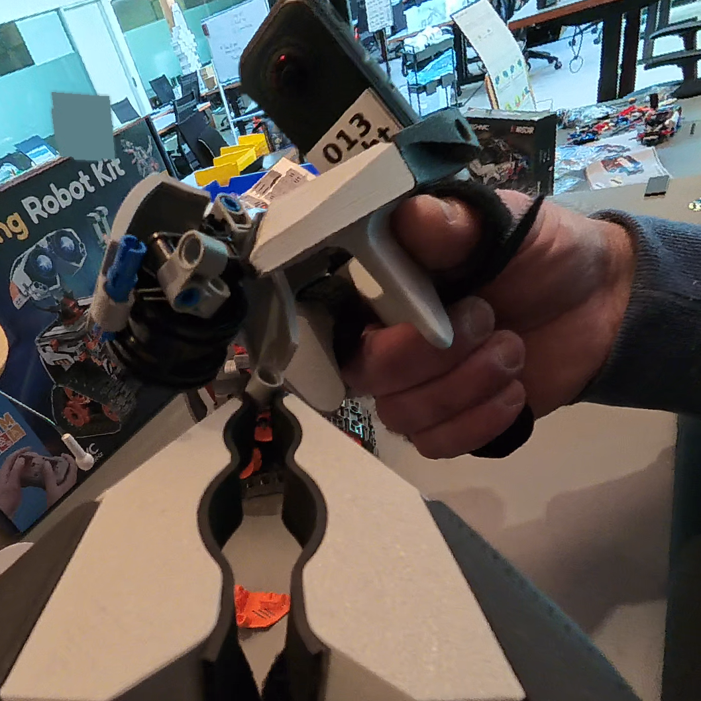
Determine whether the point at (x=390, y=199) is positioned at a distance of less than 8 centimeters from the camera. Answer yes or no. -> no
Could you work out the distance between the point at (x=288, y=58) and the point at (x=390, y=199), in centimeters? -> ~12.7 centimeters
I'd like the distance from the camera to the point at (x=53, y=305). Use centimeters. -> ~41.7 centimeters
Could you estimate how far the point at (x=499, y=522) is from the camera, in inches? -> ~12.6 inches
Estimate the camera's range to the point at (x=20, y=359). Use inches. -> ~15.4 inches
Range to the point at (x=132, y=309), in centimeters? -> ~11.8 centimeters
